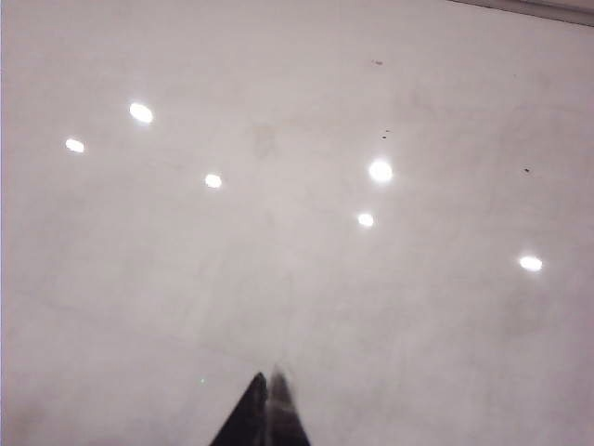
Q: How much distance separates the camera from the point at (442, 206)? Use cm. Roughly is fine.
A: About 38 centimeters
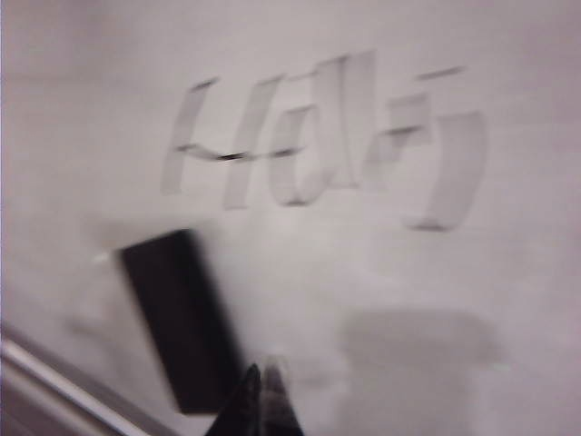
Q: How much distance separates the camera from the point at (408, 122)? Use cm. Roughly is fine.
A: About 21 centimeters
